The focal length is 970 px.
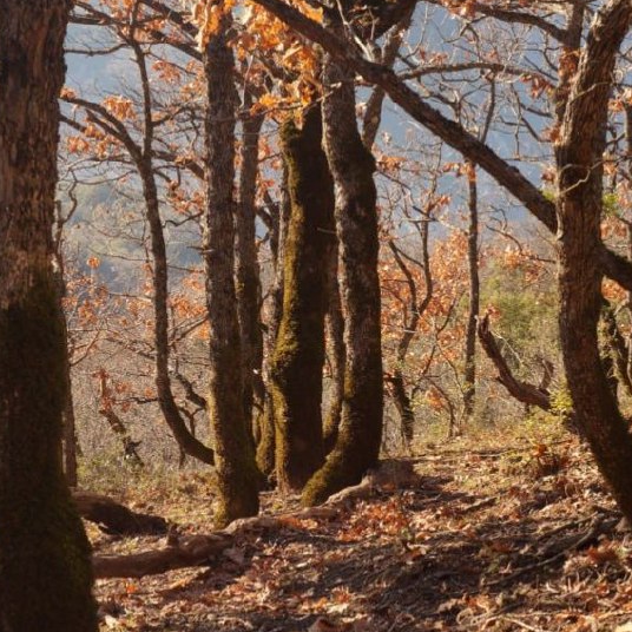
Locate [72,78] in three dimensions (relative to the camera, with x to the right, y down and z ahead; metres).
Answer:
(-4.74, -4.61, 18.91)

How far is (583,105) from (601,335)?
585cm

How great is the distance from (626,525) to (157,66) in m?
14.5

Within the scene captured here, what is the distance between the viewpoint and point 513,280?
39425 mm

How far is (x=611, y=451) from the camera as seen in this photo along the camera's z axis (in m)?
6.55

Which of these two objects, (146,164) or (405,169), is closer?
(146,164)

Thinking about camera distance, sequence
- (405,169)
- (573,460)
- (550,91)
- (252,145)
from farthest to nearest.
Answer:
(405,169) > (252,145) > (550,91) > (573,460)

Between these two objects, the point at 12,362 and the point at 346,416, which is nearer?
the point at 12,362

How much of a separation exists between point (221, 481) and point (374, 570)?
114 inches

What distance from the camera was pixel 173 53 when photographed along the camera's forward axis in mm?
26052

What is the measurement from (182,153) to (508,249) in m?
13.9

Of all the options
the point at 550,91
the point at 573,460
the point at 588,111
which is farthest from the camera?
the point at 550,91

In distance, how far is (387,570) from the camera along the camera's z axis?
796 centimetres

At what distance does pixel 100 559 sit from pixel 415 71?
6.52 m

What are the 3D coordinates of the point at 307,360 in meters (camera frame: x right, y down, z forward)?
(-0.11, 0.53, 11.63)

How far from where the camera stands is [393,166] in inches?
822

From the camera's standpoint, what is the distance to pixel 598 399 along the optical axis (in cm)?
645

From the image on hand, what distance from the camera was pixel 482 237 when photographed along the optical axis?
158 feet

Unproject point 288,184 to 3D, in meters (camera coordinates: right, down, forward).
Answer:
(-0.38, -1.79, 13.33)

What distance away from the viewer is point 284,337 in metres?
11.7

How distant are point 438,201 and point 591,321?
51.9ft

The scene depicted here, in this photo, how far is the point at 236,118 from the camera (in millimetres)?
9813

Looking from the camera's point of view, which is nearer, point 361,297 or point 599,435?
point 599,435
